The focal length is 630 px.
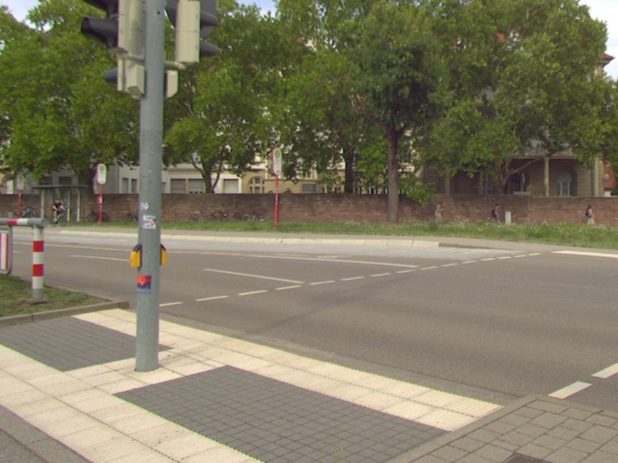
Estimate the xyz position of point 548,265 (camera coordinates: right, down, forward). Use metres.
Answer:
(5.11, 0.73, 13.01)

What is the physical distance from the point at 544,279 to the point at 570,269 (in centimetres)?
146

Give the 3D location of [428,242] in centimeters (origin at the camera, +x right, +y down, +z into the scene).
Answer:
(380, 34, 1970)

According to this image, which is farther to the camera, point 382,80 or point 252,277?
point 382,80

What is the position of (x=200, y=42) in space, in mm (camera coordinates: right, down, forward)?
(-938, -1624, 5681)

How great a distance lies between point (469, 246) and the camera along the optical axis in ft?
60.0

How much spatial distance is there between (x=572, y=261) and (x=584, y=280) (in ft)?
11.9

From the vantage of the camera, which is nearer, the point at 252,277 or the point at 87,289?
the point at 87,289

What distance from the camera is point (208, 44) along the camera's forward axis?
564 centimetres

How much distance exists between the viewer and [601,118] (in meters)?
42.7

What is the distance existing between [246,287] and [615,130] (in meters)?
39.8

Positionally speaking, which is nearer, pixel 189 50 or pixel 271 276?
pixel 189 50

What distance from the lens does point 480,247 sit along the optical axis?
17.7 meters

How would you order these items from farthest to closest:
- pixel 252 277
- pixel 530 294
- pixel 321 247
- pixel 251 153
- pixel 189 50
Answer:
pixel 251 153
pixel 321 247
pixel 252 277
pixel 530 294
pixel 189 50

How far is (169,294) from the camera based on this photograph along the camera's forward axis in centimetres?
1017

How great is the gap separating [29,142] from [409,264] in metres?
41.3

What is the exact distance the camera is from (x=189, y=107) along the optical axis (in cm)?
5230

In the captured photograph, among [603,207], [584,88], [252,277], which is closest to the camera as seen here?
[252,277]

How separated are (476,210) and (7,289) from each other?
38573 millimetres

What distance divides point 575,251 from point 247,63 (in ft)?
133

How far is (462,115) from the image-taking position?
39.6 meters

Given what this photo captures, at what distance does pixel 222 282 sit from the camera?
37.8ft

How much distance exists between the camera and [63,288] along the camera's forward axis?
1133 centimetres
